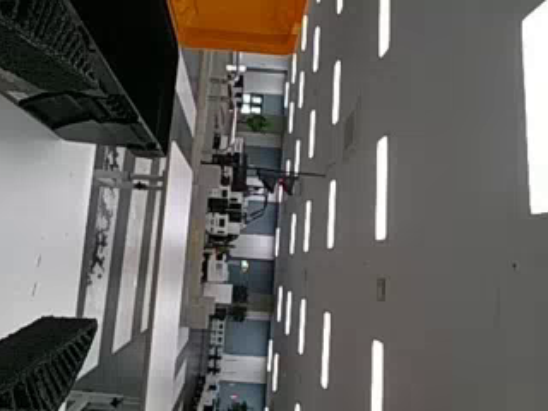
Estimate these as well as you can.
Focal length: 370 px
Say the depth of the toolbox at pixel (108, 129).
41 centimetres
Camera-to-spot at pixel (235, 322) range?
1245 centimetres
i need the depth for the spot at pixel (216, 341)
1214 centimetres
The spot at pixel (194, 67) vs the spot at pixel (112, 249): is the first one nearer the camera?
no
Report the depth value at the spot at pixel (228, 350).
1231 centimetres
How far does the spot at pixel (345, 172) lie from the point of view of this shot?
660 centimetres
